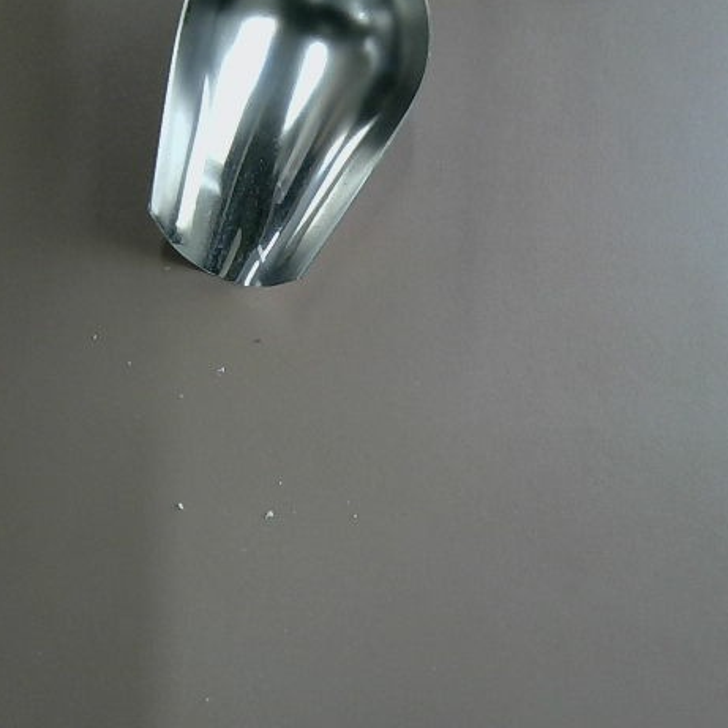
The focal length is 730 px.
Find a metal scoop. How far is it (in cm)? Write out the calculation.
Position in the image: (297, 71)
Edges: (166, 103), (391, 137)
Apparent span = sqrt((391 - 166)**2 + (137 - 103)**2) = 228 px
Real span ~ 8.9 cm
Distance from the camera = focal length * real span / apparent span = 730 * 8.9 / 228 = 28.5 cm
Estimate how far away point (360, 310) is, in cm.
32.5
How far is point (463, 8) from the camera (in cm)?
32.5
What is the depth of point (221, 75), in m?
0.29
